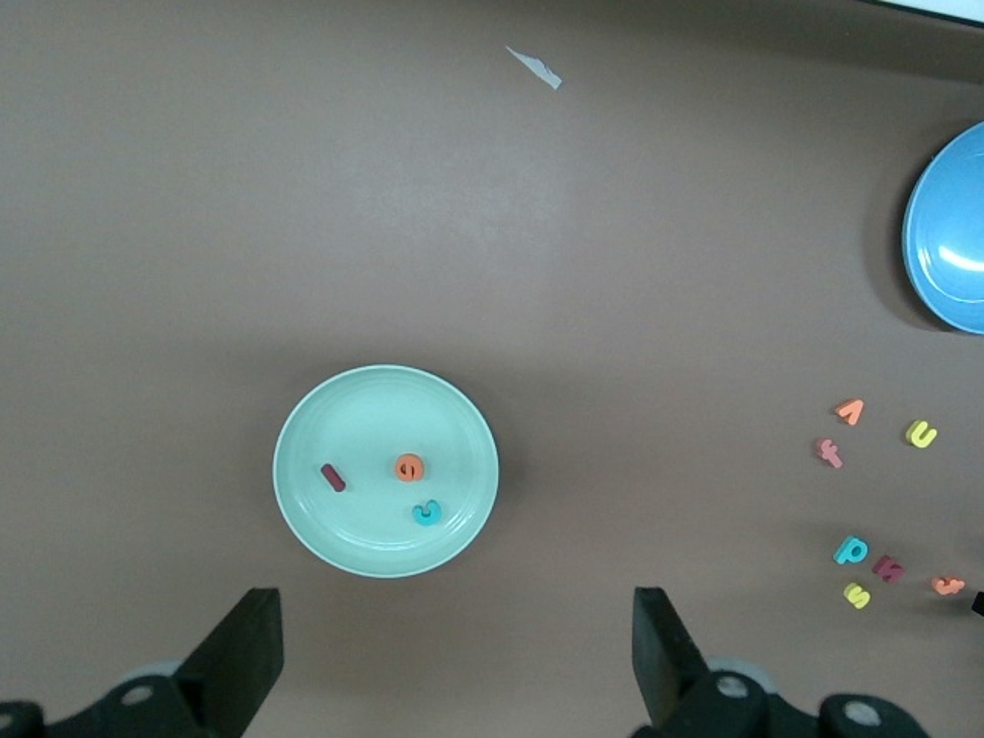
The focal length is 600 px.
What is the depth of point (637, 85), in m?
0.513
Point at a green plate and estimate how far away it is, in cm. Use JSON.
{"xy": [371, 415], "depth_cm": 53.9}
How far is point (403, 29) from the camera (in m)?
0.488
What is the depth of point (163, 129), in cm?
48.5
